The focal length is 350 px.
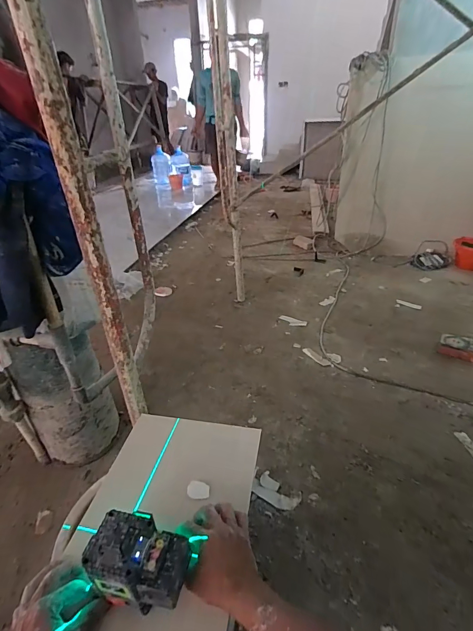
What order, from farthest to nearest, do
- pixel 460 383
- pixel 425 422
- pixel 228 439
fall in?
pixel 460 383 → pixel 425 422 → pixel 228 439

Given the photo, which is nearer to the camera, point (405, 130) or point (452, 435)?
point (452, 435)

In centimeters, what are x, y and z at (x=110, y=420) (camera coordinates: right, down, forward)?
(-43.5, 36.2, 120.4)

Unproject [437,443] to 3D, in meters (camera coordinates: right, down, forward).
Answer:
(0.691, 0.441, 1.196)

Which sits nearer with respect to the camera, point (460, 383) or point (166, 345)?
point (460, 383)

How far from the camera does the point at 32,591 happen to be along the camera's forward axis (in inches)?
19.21

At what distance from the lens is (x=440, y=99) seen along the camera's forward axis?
215.0 centimetres

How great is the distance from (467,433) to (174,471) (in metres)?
1.078

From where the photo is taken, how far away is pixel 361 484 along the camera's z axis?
105.1 cm

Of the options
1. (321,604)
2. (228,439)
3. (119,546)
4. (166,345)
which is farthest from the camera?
(166,345)

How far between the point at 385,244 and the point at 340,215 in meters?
0.416

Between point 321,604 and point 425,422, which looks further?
point 425,422

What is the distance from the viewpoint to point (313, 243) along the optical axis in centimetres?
286.6

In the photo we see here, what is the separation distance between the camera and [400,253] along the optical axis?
2.616 meters

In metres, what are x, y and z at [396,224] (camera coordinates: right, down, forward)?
(1.205, -0.683, 2.613)

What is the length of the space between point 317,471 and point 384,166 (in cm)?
216.0

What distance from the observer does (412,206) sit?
252.9 centimetres

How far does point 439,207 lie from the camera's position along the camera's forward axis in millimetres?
2472

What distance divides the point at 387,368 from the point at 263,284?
98.6 cm

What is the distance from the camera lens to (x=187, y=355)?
1.693 m

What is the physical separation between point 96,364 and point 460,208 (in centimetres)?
255.1

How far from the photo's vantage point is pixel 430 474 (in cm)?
109.2

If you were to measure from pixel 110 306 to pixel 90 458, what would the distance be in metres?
0.728
